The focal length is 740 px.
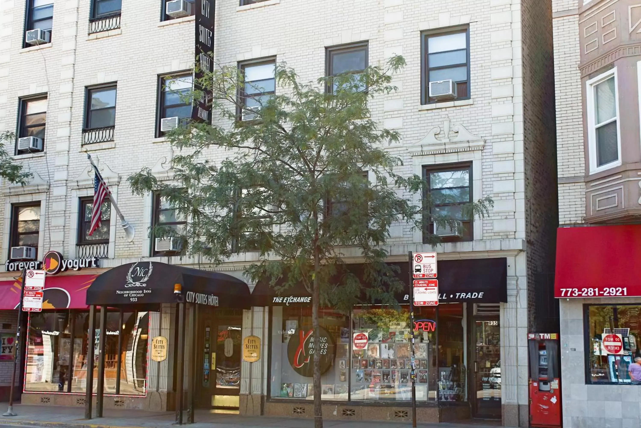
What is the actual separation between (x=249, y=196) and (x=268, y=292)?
396 cm

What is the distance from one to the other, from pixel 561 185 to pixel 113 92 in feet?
42.8

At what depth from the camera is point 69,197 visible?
21.5 m

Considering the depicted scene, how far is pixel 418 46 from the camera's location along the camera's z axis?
17828 mm

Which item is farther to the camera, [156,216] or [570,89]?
[156,216]

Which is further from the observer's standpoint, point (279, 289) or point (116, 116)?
point (116, 116)

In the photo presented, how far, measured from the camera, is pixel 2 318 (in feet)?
74.4

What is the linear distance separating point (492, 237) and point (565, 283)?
2.04 m

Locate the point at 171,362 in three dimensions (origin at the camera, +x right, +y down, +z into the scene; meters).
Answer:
(-3.90, 3.89, 19.41)

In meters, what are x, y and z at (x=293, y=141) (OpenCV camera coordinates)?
(-0.54, -1.41, 14.47)

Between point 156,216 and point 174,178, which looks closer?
point 174,178

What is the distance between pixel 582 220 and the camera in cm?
1523

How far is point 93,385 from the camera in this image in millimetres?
20469

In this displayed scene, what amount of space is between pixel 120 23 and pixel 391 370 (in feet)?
42.1

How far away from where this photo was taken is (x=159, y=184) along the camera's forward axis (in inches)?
749

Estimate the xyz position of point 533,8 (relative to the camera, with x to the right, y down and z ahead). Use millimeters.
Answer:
(5144, -4963, 17922)

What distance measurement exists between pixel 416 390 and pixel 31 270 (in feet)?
32.1

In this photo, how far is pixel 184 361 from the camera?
19172 mm

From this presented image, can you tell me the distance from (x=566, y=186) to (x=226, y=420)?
917cm

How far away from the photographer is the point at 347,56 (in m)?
18.8

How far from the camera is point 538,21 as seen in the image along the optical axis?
18.3 meters
